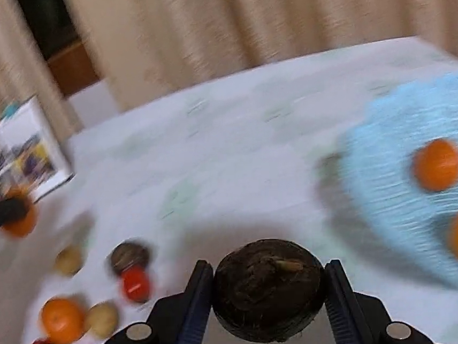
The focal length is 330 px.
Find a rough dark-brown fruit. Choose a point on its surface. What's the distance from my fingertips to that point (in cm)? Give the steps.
Where the fingertips would meet: pixel (268, 278), depth ≈ 12.9 cm
Rough dark-brown fruit: pixel (267, 286), depth ≈ 10.7 cm
Ahead = object depth - fingertip depth = 10.7 - 12.9 = -2.2 cm
Right of the fingertips ≈ 0.0 cm
Down from the fingertips ≈ -0.3 cm
Distance = sqrt(ahead^2 + right^2 + down^2) = sqrt((-2.2)^2 + 0.0^2 + (-0.3)^2) = 2.2 cm
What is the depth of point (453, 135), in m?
0.249
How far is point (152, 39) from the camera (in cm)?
65.7
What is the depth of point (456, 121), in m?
0.249
